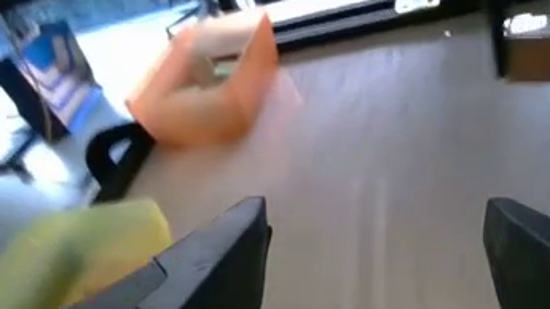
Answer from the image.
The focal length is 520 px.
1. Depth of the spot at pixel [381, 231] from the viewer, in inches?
15in
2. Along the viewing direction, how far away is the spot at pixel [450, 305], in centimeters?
31cm
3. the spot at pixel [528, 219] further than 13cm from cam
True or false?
false
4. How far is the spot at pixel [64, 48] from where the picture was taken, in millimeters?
2875mm
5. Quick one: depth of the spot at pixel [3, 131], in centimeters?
310cm
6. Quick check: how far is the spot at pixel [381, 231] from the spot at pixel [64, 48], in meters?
2.85m
